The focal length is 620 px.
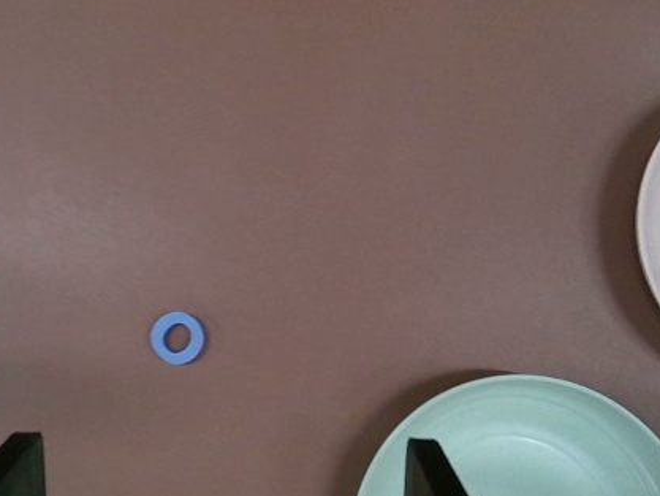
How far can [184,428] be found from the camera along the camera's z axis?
1.243ft

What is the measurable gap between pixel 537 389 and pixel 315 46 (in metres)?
0.255

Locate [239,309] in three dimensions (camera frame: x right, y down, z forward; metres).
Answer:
(-0.058, 0.039, 0.388)

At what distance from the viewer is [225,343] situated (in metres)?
0.386

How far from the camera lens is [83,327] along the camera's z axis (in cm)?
38.1

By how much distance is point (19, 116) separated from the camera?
1.286 feet

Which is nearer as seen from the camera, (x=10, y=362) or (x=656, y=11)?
(x=10, y=362)

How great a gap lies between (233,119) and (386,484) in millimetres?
246

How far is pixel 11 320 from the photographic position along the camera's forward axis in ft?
1.242

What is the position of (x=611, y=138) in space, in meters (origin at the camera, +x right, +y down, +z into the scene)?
(0.180, -0.071, 0.414)

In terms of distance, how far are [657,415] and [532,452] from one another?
8.1 cm

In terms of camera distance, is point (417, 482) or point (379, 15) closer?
point (417, 482)

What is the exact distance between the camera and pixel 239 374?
0.384 meters

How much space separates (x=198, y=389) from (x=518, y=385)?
0.192m

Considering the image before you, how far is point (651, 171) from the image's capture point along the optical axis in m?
0.391

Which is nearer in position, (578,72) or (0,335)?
(0,335)

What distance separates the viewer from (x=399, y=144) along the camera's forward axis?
40.5 cm

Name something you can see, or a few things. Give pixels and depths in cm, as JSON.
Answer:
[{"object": "green plate", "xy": [576, 420], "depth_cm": 38.0}]
